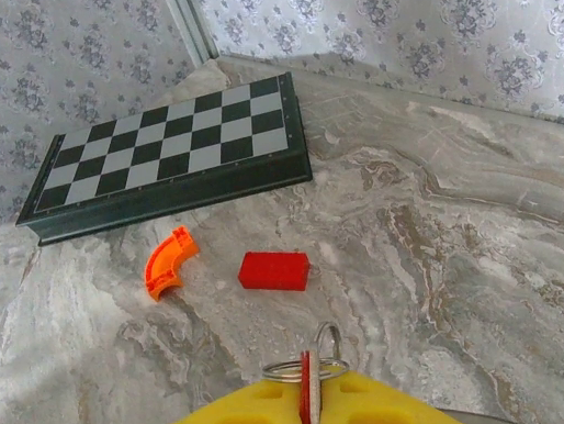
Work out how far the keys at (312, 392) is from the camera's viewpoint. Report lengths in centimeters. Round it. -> Approx. 8 cm
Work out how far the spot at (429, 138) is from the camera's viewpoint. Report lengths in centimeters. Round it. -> Approx. 50 cm
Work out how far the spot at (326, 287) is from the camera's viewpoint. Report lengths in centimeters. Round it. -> Approx. 40 cm
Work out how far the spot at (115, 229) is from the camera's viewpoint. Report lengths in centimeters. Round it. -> Approx. 54 cm
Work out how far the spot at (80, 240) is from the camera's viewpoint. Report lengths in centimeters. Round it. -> Approx. 54 cm
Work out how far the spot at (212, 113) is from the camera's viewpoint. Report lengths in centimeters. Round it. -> Approx. 58 cm
